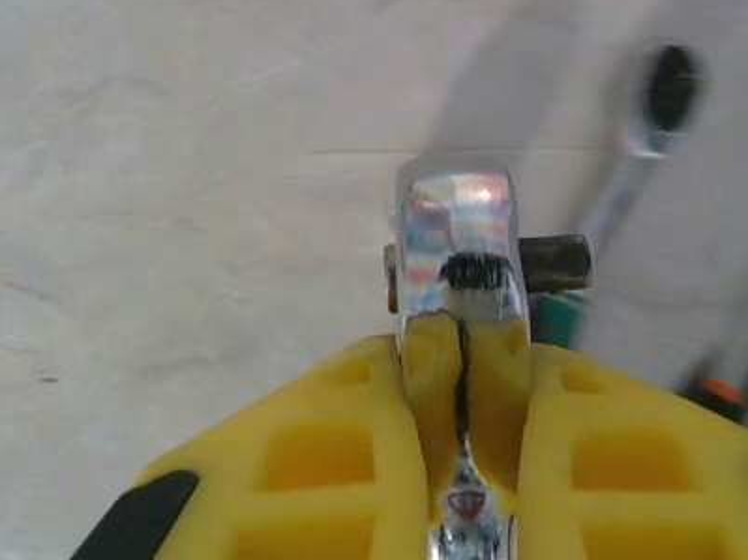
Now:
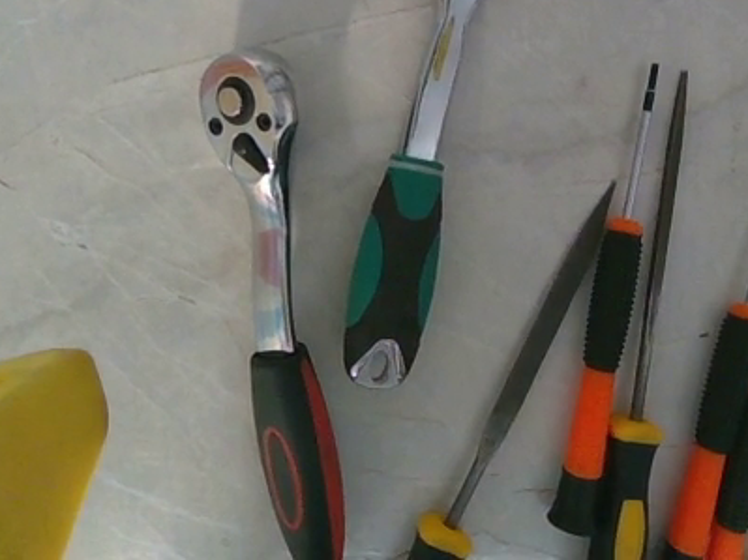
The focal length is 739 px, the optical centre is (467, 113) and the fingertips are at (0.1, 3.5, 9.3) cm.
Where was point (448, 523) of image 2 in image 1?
out of view
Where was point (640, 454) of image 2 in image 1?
out of view
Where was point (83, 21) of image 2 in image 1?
[297, 90]
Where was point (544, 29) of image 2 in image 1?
[691, 194]
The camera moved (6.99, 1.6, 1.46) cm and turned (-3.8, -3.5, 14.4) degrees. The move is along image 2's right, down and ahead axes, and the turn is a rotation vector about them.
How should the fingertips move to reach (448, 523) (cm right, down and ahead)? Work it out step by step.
Match in image 1: out of view, so can't triangulate
Estimated depth ~ 22.1 cm
Right of the camera = (x - centre x) * depth / focal length = (448 - 467) * 22.1 / 739 = -0.6 cm
Down from the camera = (y - centre y) * depth / focal length = (523 - 113) * 22.1 / 739 = 12.3 cm
Offset = (right, down, depth) - fingertips = (-0.6, 12.3, 22.1) - (0.1, 3.5, 9.3) = (-0.7, 8.8, 12.8) cm
Is that point where the fingertips would close? no
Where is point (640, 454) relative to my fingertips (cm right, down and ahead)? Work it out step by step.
Match in image 1: out of view, so can't triangulate
Estimated depth ~ 22.6 cm
Right of the camera = (x - centre x) * depth / focal length = (640 - 467) * 22.6 / 739 = 5.3 cm
Down from the camera = (y - centre y) * depth / focal length = (454 - 113) * 22.6 / 739 = 10.4 cm
Offset = (right, down, depth) - fingertips = (5.3, 10.4, 22.6) - (0.1, 3.5, 9.3) = (5.2, 6.9, 13.3) cm
Is that point where the fingertips would close? no
